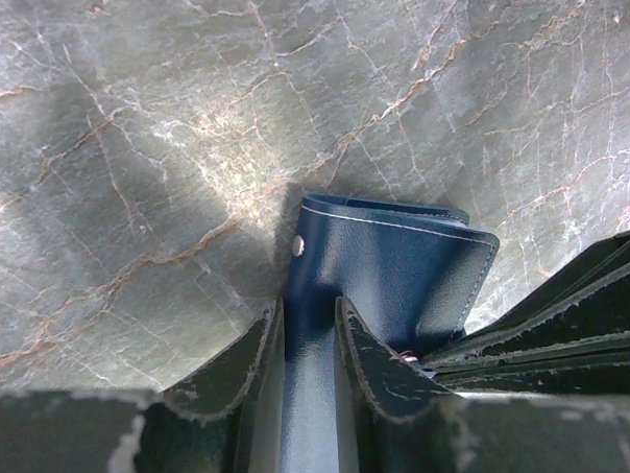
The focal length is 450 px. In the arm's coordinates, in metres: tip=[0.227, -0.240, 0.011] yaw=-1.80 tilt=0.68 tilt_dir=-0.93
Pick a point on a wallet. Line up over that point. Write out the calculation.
Wallet: pixel (393, 255)
Going straight down, the gripper lands at: (308, 308)
Gap right in the picture ≈ 0.029 m
Gap up in the picture ≈ 0.015 m
Picture right, in the arm's axes = (cos(yaw), sin(yaw)) = (cos(-1.80), sin(-1.80)) = (-0.227, -0.974)
Picture up, in the arm's axes = (-sin(yaw), cos(yaw)) = (0.974, -0.227)
Move = gap right × picture right + gap up × picture up = 0.029 × (-0.227, -0.974) + 0.015 × (0.974, -0.227) = (0.008, -0.032) m
Target = tip + move = (0.227, -0.240) + (0.008, -0.032) = (0.235, -0.272) m
Length of the move = √(0.008² + (-0.032)²) = 0.033 m
Already lined up (within 0.02 m)? 0.033 ≥ 0.02, so no
